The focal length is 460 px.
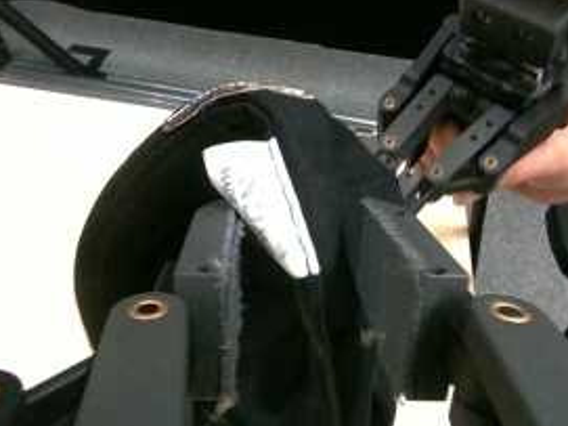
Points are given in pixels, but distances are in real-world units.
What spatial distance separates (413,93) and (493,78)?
3.7 centimetres

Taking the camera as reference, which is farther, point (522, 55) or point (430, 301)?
point (522, 55)

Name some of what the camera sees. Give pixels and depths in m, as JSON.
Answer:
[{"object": "white tag", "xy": [260, 202], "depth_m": 0.094}, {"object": "black cap", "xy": [162, 217], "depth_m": 0.112}]

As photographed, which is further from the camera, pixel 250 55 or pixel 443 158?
pixel 250 55

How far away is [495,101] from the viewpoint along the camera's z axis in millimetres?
220

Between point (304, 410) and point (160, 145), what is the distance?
6.9 cm

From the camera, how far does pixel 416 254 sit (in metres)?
0.081

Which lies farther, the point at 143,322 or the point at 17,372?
the point at 17,372

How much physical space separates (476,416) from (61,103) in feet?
1.538

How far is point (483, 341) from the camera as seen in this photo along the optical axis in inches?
2.61

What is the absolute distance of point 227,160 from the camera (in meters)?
0.095

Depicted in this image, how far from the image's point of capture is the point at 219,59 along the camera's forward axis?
4.879 ft

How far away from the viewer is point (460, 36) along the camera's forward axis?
229 mm

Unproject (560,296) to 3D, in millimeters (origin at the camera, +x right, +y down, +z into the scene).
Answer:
(680, 207, 1155)

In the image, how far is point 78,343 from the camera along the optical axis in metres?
0.303

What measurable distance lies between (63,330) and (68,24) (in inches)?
60.70

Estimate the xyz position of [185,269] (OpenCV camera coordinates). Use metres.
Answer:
(-0.016, 0.009, 0.075)

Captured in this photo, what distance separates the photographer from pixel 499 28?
0.675ft
